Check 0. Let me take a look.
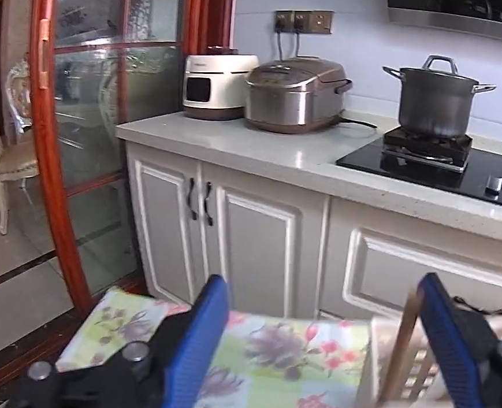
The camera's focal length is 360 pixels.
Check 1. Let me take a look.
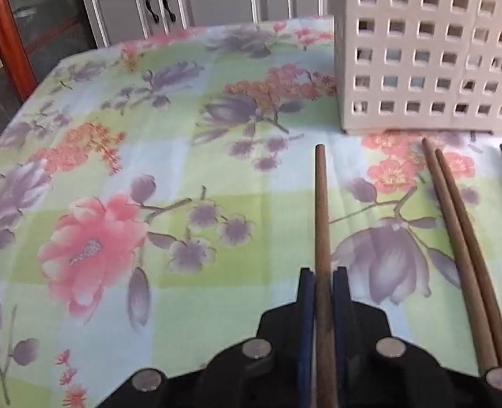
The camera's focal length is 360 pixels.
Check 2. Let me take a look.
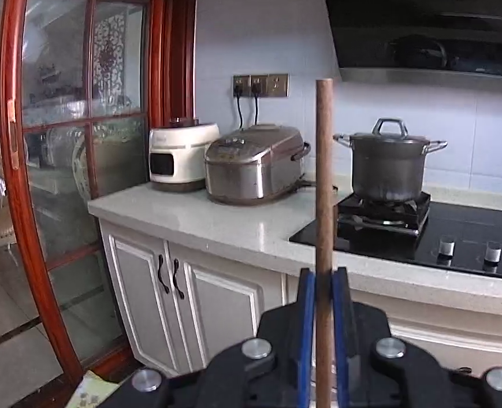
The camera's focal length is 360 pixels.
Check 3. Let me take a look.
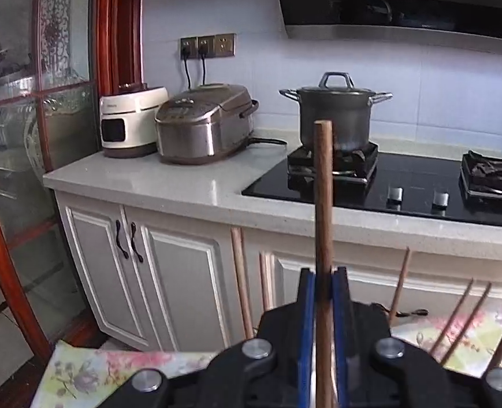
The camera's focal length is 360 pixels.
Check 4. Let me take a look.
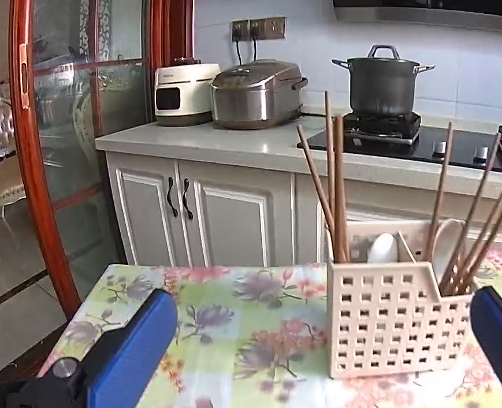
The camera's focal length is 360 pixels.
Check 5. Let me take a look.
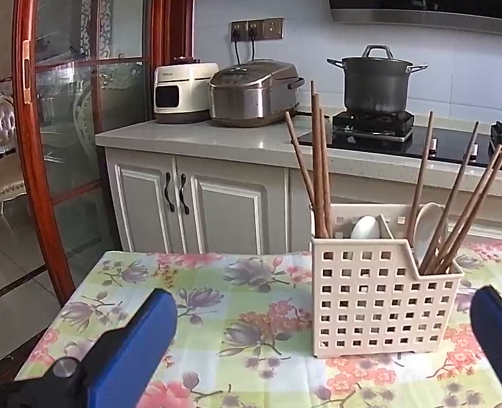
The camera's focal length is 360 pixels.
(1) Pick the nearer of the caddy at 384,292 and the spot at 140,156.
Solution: The caddy at 384,292
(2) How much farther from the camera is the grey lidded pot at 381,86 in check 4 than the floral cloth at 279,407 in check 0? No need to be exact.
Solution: 532 millimeters
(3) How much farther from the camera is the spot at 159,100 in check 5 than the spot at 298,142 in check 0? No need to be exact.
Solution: 352 millimeters
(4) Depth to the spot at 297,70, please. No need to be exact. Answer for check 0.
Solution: About 963 millimeters
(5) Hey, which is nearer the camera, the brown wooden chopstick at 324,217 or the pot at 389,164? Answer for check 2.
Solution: The brown wooden chopstick
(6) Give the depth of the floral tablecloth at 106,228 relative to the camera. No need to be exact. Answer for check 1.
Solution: About 203 millimeters
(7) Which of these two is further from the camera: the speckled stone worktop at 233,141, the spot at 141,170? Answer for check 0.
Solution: The spot at 141,170
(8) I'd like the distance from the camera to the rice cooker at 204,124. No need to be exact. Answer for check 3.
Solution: About 1018 millimeters
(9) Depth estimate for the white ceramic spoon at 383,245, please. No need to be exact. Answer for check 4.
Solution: About 329 millimeters
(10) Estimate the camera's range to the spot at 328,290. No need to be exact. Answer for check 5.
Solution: About 318 millimeters
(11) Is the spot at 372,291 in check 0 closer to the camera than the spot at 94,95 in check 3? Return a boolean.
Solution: True
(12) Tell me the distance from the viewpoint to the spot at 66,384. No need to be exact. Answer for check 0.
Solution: About 75 millimeters
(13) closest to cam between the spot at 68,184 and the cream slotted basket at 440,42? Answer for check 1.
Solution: The cream slotted basket at 440,42
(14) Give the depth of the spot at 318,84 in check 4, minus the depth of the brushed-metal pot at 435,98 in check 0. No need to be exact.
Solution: 597 millimeters
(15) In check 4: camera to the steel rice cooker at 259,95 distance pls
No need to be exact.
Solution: About 1080 millimeters
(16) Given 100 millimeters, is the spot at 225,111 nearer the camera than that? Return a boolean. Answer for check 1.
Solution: False
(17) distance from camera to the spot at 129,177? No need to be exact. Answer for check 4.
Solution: About 1198 millimeters
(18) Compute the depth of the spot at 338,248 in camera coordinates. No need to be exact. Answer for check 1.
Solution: About 170 millimeters
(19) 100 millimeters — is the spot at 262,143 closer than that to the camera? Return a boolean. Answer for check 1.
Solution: False
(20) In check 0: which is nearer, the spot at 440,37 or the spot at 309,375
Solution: The spot at 309,375
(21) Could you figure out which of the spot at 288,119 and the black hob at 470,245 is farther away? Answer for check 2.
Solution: The spot at 288,119
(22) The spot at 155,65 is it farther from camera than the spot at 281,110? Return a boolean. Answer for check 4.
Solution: True
